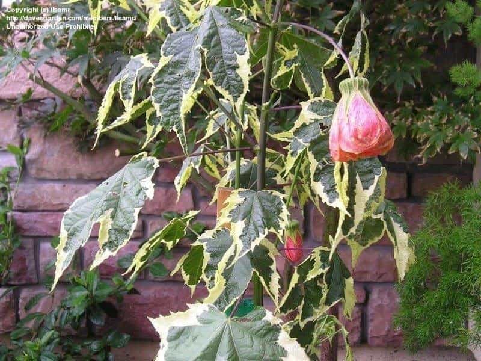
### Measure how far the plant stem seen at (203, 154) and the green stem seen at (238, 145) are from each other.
Roughly 69 mm.

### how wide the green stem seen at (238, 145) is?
Roughly 3 mm.

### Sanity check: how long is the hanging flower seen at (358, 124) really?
Roughly 54 mm.

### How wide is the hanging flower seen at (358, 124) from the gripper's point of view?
Roughly 38 mm.

